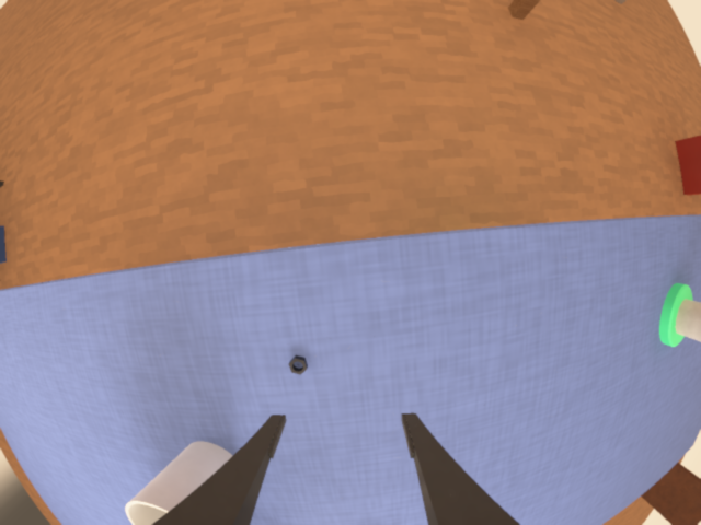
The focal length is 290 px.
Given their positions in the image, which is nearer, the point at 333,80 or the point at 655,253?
the point at 655,253

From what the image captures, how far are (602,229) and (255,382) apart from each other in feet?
1.182

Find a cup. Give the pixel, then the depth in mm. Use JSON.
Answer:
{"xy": [176, 481], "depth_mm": 157}

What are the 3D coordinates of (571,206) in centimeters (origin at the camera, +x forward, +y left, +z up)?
(105.8, -100.5, 25.7)

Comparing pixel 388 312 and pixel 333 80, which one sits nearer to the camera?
pixel 388 312

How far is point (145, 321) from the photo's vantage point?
8.47 inches

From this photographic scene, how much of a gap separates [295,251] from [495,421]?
0.803ft

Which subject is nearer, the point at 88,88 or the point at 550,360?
the point at 550,360

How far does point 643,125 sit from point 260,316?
7.421ft

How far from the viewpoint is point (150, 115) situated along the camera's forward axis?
97.6 cm

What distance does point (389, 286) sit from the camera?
0.714 ft

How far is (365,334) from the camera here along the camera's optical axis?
0.220 meters

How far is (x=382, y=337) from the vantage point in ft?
0.725

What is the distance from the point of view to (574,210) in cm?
106.0

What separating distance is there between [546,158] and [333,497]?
138.1 cm

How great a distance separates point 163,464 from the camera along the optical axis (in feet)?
0.752

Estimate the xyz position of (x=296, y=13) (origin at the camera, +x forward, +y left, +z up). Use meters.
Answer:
(0.955, 0.240, 1.102)

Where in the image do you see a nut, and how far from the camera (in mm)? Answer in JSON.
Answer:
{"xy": [300, 360], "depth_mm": 214}

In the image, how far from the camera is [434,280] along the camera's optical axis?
8.59 inches
